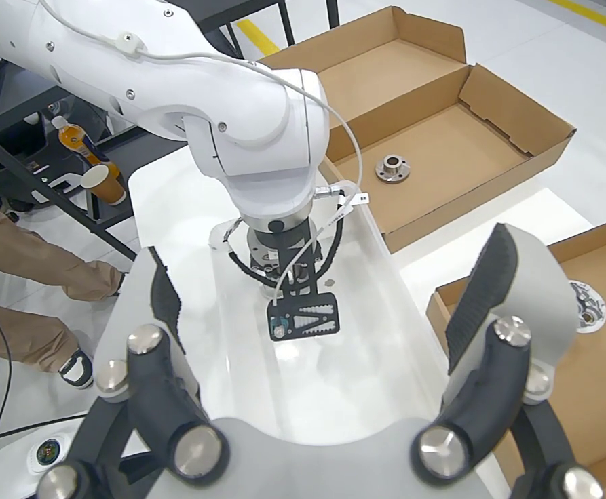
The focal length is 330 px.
**Question:** What's the spatial distance between the spot at [519, 117] and the spot at [590, 283]? (in millimeters) Leave out the unit.
**Answer:** 261

**Question:** Does the spot at [519, 117] or the spot at [590, 283] sit farther from the camera?
**Answer:** spot at [519, 117]

**Question:** What's the depth of the spot at [581, 462] in this frame? (in millimeters) Leave out the unit.
**Answer:** 298

